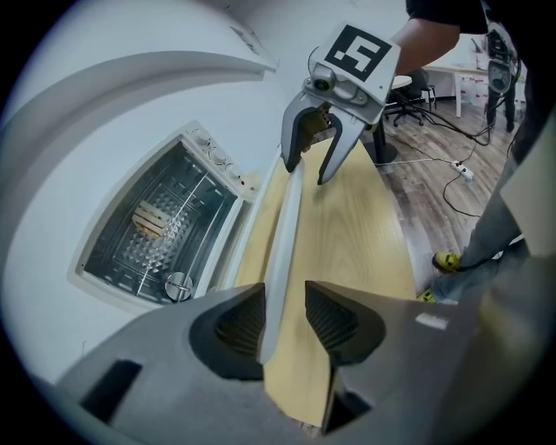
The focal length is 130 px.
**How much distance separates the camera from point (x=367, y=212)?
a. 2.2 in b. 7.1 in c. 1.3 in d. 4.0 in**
b

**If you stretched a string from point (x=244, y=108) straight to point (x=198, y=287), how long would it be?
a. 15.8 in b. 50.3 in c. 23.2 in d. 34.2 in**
b

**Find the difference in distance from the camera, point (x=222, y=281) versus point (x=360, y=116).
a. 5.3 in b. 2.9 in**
a

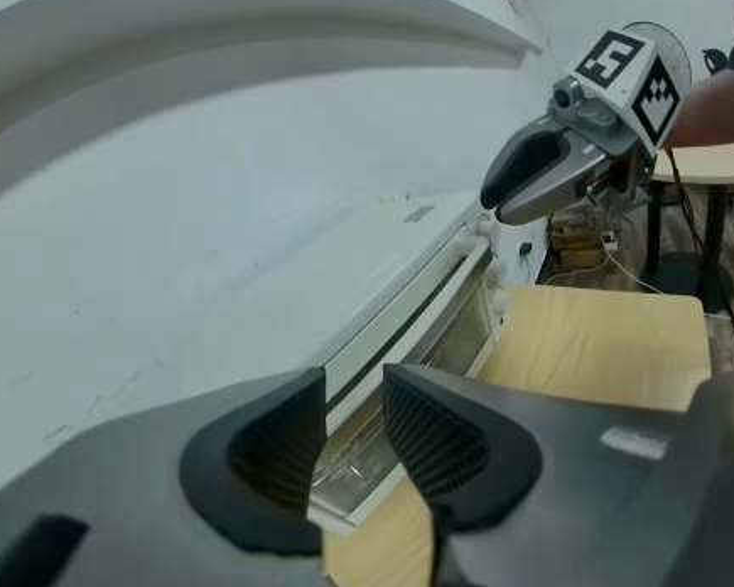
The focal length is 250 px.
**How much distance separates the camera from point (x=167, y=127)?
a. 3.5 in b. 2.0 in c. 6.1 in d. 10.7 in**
d

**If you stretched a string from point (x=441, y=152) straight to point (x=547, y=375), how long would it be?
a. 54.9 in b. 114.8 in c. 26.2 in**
c

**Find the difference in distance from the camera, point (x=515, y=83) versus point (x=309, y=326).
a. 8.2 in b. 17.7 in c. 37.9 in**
c

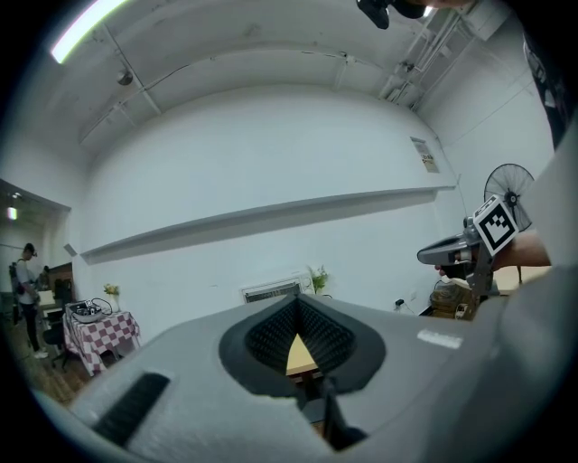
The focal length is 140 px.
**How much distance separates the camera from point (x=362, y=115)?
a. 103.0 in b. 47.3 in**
b

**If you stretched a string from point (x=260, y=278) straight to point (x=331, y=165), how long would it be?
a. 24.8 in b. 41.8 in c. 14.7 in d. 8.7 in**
b

